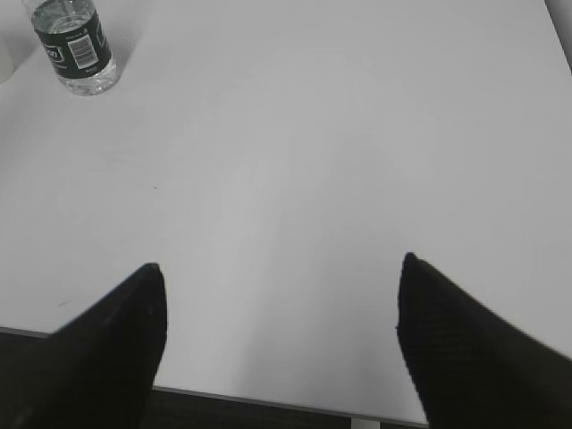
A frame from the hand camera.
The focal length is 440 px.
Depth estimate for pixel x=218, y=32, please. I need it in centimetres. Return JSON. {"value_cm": 53.6}
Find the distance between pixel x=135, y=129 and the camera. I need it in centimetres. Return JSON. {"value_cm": 44.1}
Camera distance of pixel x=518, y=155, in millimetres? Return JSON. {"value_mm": 434}
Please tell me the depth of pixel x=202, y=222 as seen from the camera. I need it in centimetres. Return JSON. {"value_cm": 38.0}
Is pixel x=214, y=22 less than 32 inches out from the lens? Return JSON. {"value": true}
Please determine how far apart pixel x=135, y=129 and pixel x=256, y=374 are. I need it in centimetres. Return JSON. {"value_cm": 26.8}
